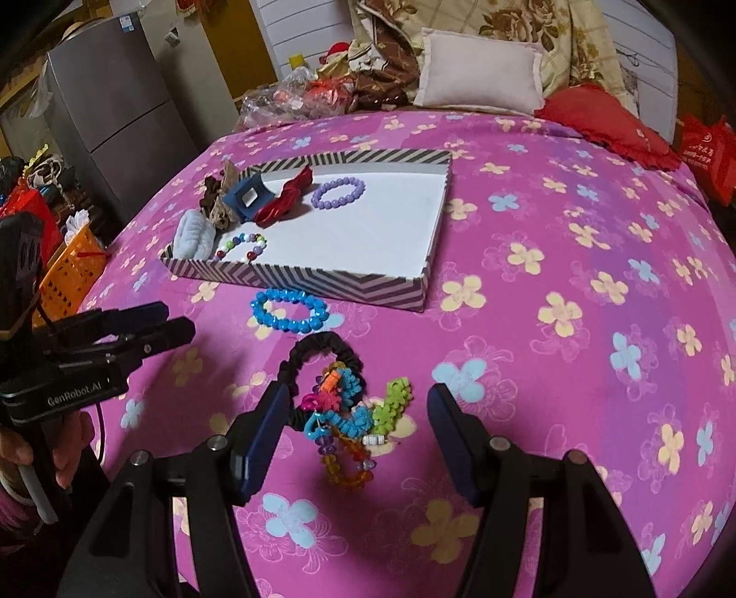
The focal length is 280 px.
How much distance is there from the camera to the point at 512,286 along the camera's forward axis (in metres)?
0.20

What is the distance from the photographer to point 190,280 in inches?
12.35

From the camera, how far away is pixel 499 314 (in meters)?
0.19

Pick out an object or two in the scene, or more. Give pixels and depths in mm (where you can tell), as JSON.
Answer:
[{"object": "orange basket", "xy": [69, 271]}, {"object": "grey fridge", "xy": [115, 106]}, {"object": "blue bead bracelet", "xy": [290, 310]}, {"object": "purple bead bracelet", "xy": [338, 193]}, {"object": "striped shallow box", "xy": [349, 283], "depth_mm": 206}, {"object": "multicoloured bead bracelet", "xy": [241, 247]}]

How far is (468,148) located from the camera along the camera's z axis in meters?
0.37

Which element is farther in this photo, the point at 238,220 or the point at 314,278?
the point at 238,220

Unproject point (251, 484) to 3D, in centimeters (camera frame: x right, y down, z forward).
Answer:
(-3.1, 5.0, 6.9)

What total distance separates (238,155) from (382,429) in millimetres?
745

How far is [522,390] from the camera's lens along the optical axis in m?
0.15

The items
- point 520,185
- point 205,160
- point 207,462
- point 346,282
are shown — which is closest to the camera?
point 207,462

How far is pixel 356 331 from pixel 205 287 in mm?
198

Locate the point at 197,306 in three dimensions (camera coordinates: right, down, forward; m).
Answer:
(-0.176, -0.009, 0.279)

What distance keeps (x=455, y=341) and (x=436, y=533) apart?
12.9cm

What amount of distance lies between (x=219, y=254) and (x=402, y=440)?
291 millimetres

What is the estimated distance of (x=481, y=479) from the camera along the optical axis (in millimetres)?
64

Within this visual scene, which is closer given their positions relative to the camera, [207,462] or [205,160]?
[207,462]

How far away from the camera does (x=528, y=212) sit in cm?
25.2

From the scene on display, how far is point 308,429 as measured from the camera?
168 mm
